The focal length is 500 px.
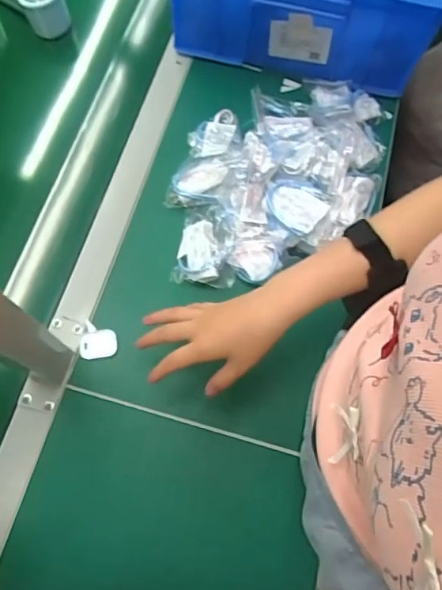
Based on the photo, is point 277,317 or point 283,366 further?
point 283,366

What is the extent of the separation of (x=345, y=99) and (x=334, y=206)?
0.539 ft

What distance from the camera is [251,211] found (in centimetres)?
57.6

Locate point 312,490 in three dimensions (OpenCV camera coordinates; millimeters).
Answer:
(84, 177, 470)

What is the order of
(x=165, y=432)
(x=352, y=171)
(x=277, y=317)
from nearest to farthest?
(x=277, y=317) < (x=165, y=432) < (x=352, y=171)

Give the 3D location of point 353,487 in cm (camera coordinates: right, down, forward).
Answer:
(9.4, 13.5, 36.3)

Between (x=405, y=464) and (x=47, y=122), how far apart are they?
877 mm

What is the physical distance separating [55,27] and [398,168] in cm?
88.2

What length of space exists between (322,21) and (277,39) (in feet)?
0.235

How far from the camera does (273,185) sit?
58.3 centimetres

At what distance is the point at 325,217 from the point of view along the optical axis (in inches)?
22.24

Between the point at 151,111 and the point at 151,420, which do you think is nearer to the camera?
the point at 151,420

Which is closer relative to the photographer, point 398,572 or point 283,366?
point 398,572

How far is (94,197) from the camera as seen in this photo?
2.212ft

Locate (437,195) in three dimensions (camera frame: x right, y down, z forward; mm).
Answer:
(185, -85, 417)

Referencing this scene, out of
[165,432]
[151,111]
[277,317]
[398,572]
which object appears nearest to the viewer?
[398,572]

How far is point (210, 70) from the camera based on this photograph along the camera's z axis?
0.691 meters

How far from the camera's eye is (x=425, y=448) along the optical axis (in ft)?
0.762

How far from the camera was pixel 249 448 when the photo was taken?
53.1cm

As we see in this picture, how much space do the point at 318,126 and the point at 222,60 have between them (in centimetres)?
18.2

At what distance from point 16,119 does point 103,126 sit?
0.352 meters

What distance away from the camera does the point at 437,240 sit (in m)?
0.274

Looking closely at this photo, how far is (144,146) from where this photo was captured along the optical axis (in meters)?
0.761
